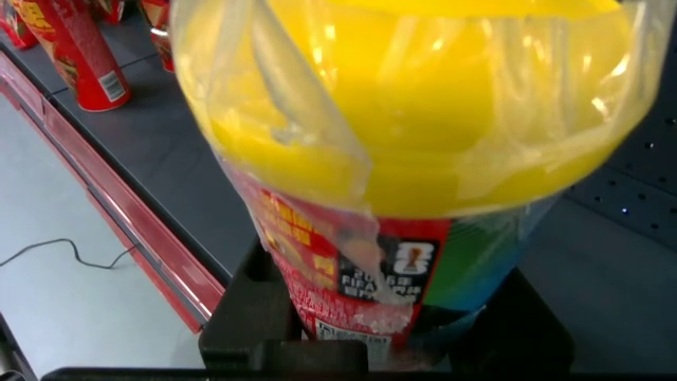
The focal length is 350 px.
d_depth(point column 21, row 56, point column 648, row 320): 28.6cm
point column 72, row 179 camera depth: 155.8cm
camera-to-point column 658, row 180 distance: 29.1cm
range to point column 40, row 164: 163.0cm
farthest of point column 136, row 26 and point column 156, row 302: point column 156, row 302
point-to-point distance point column 21, row 56–point column 658, row 180: 84.4cm
